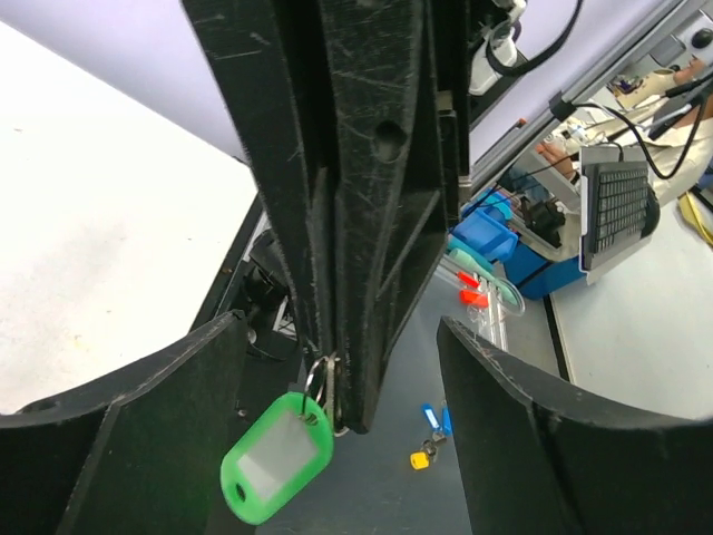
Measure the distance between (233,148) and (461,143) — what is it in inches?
29.50

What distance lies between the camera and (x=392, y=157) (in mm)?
100

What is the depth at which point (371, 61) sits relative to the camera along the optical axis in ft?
0.28

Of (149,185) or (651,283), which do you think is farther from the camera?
(651,283)

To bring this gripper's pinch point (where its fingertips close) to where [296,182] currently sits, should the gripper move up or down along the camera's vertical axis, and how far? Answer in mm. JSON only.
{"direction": "up", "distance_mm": 38}

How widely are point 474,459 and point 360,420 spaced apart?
0.100 ft

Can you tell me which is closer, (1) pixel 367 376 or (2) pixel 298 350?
(1) pixel 367 376

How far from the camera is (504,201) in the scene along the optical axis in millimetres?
1166

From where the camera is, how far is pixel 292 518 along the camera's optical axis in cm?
50.5

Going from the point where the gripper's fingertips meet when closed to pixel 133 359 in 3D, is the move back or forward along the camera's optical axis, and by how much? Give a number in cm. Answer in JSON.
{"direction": "forward", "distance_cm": 35.3}

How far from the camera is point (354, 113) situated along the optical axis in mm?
93

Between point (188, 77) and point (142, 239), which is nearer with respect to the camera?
point (142, 239)

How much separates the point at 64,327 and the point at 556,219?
55.13 inches

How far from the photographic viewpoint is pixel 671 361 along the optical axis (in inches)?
85.04

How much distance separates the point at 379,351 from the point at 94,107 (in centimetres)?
73.6

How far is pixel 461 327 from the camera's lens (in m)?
0.13

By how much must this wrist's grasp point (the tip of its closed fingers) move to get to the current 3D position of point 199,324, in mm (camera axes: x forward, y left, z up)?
(421, 196, -51)

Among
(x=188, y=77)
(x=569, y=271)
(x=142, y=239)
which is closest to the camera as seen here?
(x=142, y=239)

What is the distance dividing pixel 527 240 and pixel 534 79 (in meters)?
0.85

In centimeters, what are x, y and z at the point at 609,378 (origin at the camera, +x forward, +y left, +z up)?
(238.7, -140.7, -58.2)

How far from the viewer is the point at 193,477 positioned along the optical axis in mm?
105

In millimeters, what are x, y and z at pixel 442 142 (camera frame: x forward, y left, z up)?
(137, -28, 41)

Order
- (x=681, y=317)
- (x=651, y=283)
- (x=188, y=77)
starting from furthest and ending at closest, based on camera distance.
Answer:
1. (x=651, y=283)
2. (x=681, y=317)
3. (x=188, y=77)

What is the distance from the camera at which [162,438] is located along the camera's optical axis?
88 mm

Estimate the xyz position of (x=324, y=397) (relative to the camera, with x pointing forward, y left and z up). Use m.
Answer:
(0.113, 0.008, -0.032)

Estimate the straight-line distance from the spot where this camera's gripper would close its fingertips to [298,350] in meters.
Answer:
0.50

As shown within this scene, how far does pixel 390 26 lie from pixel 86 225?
0.59m
